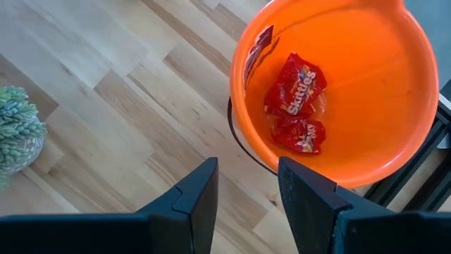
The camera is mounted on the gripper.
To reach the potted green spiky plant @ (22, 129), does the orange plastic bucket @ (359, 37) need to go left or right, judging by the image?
left
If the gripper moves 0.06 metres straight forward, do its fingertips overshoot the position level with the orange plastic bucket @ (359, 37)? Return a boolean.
false
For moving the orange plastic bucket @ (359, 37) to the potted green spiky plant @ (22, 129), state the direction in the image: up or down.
down
